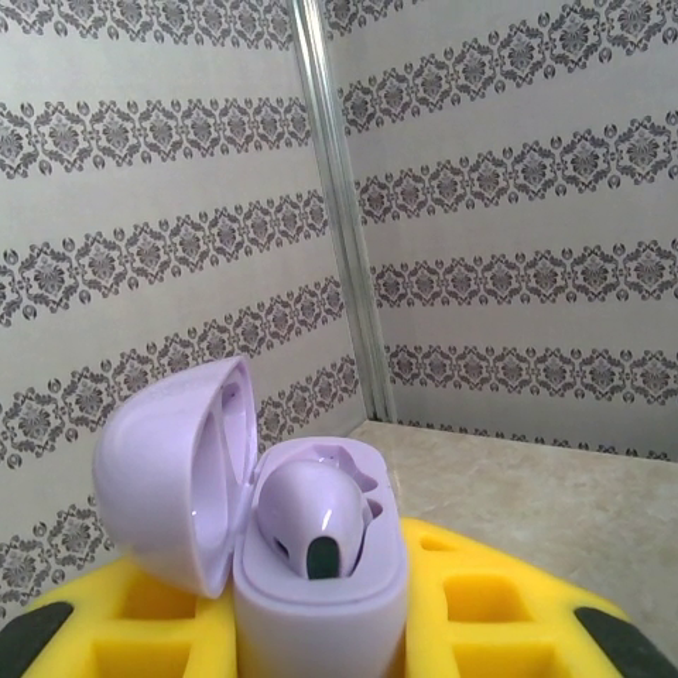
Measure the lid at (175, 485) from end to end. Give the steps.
Actual span ≈ 2.7 cm
Opposite edges: (175, 375), (175, 585)
Span in the image = 585 - 375 = 210 px
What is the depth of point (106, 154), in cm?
60.6
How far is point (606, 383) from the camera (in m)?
0.705
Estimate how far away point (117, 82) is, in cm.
61.4
